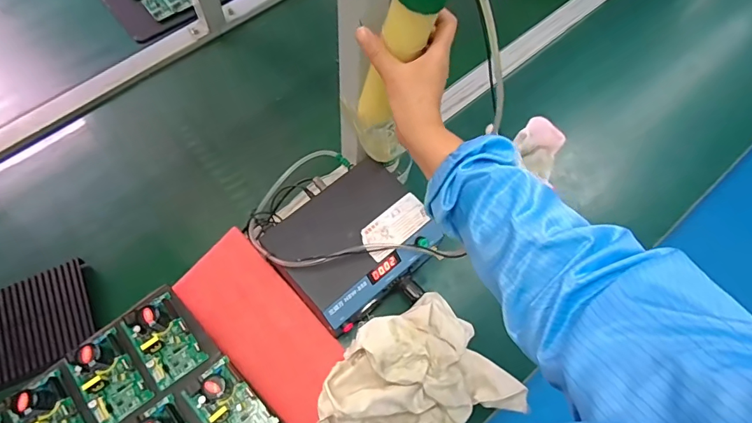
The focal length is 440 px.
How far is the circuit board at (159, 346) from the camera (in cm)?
56.2
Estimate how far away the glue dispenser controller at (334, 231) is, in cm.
62.9
